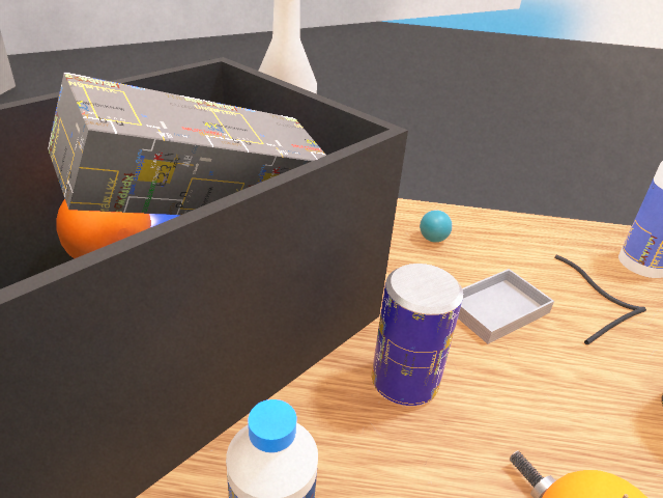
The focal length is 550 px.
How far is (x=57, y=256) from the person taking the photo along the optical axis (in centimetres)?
56.1

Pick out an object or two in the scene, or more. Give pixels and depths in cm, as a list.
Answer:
- can [414,333]: 45.2 cm
- ball [435,226]: 70.7 cm
- tray [501,305]: 63.1 cm
- bolt [531,475]: 44.1 cm

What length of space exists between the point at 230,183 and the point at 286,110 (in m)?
0.168

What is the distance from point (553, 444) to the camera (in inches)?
19.07

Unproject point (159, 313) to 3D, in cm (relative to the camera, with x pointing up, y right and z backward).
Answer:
(-4.2, -11.1, -35.3)

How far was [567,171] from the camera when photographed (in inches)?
96.07

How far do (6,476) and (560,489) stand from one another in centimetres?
35.7

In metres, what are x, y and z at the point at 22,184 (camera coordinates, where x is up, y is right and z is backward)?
(0.059, -0.284, -0.502)

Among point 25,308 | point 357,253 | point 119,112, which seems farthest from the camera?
point 357,253

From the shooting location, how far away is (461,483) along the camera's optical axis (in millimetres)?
448

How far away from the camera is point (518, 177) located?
2359 mm

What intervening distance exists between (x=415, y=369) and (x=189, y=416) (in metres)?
0.193

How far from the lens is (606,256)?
28.85 inches

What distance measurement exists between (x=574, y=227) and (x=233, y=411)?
1.854ft

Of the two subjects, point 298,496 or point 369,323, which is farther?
point 369,323

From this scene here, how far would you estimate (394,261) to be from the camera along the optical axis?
692mm

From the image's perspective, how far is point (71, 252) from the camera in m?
0.495

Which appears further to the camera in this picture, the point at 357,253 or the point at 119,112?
the point at 357,253
